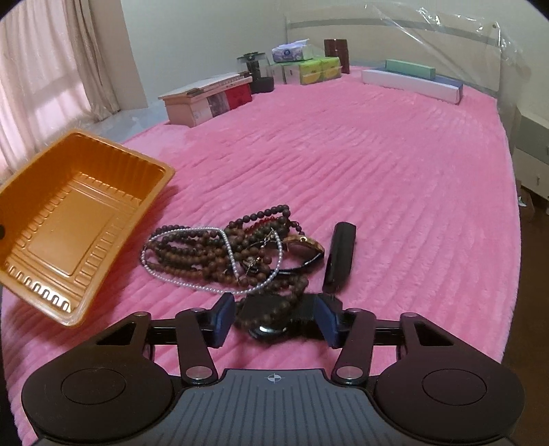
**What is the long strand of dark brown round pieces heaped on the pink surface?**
A string of beads

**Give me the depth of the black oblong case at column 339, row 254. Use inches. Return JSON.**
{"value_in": 8.6}

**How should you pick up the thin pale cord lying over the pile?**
Grip it gently and lift slowly so it doesn't snag or drag the things beneath it.

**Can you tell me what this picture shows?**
Your black gripper is over a pink tabletop holding a pile of dark beads, a pale cord and small black objects, with a tan tray at the left and boxes at the back.

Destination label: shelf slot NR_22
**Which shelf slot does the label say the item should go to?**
It should go to shelf slot NR_22.

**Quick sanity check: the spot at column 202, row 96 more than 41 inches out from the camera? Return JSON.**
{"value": false}

